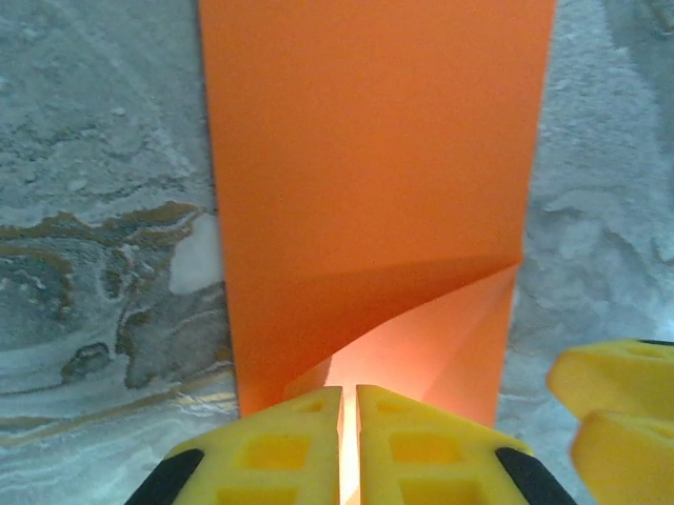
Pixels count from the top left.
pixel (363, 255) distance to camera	0.11 m.
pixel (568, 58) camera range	0.12 m.
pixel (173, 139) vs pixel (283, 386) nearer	Pixel (173, 139).
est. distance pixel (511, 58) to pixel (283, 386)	0.11 m.
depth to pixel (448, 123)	0.11 m.
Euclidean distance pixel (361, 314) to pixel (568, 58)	0.10 m.
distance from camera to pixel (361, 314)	0.12 m.
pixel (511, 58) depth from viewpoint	0.11 m.
